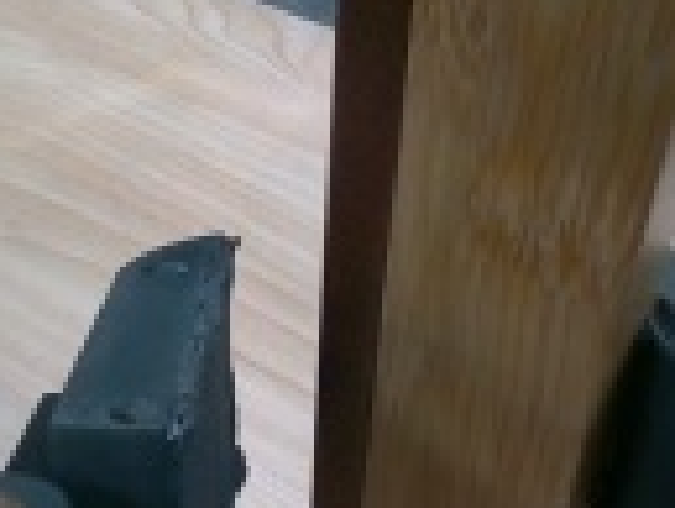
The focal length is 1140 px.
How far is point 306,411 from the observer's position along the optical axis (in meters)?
0.31

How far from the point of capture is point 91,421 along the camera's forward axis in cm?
7.3

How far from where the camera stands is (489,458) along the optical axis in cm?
8.9

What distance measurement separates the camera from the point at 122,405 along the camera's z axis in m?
0.07

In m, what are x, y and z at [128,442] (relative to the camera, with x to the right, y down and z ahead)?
(-0.013, 0.012, 0.073)

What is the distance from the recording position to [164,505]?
0.241 feet

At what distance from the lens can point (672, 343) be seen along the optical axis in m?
0.09

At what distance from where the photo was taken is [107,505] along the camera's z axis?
0.07m

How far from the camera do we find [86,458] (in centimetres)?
7.3

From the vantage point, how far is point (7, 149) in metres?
0.39
